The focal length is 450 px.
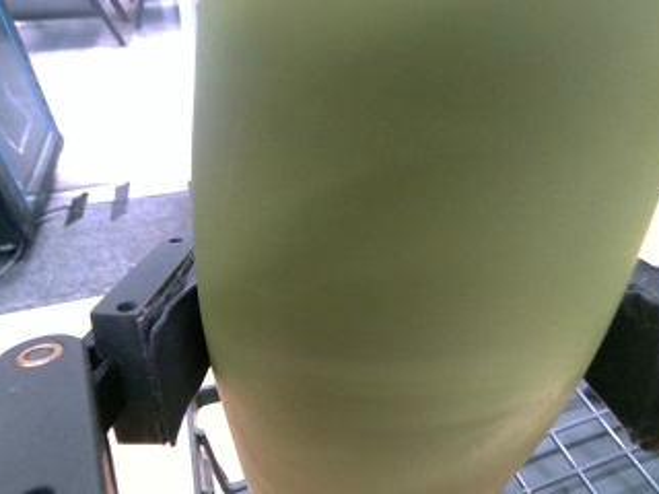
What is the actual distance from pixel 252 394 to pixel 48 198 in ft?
5.70

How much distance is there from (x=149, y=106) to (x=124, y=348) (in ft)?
7.36

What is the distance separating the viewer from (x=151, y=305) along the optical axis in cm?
7.3

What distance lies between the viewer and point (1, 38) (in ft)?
4.53

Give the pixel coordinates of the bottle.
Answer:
(435, 248)

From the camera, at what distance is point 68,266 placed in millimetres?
1282

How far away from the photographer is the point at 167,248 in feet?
0.30

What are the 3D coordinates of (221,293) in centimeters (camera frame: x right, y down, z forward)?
(-1.6, 0.7, 6.5)

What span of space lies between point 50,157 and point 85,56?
1.25 meters

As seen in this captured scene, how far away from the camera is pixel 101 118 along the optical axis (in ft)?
6.45

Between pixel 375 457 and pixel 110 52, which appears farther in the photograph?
pixel 110 52

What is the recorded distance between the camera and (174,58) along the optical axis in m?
2.52

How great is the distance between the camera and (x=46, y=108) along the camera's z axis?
161.4 cm

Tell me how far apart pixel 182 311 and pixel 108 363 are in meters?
0.01

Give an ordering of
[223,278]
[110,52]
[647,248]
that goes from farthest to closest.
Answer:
[110,52] > [647,248] > [223,278]

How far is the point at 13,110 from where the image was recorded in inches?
54.72

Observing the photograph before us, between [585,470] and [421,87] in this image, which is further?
[585,470]

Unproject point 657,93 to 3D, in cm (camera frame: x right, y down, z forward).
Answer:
(3.4, -1.6, 4.6)
